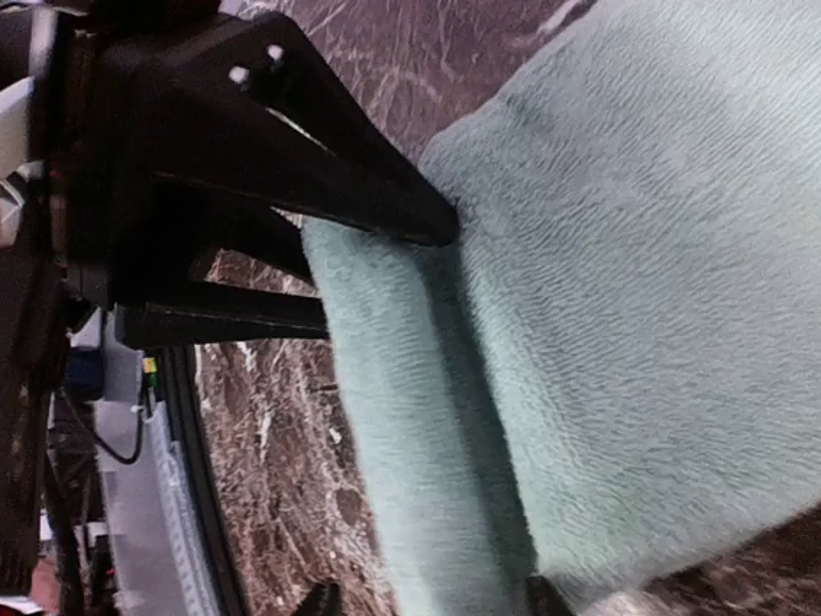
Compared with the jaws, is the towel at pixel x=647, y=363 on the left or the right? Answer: Right.
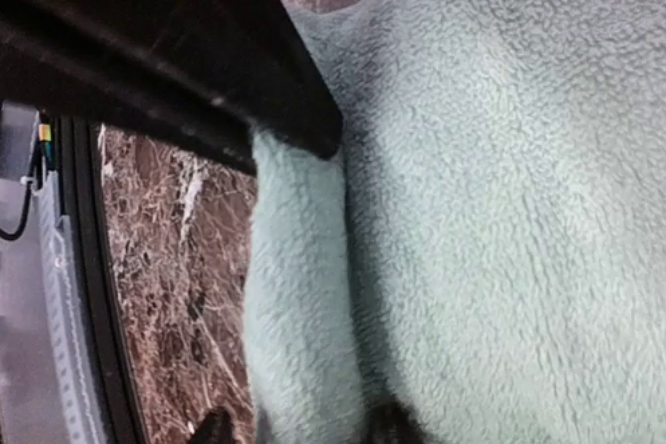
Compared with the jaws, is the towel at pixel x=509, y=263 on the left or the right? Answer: Right.
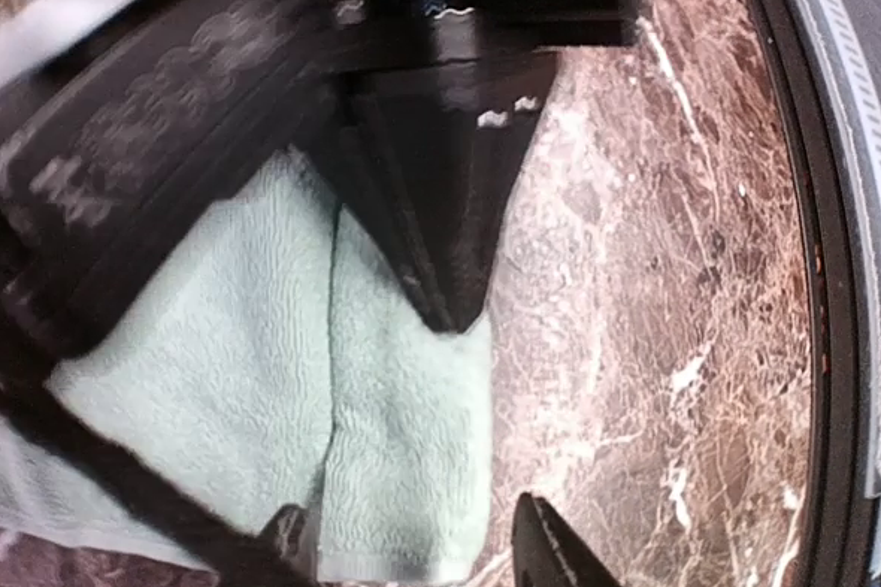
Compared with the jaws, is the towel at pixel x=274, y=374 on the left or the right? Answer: Left.
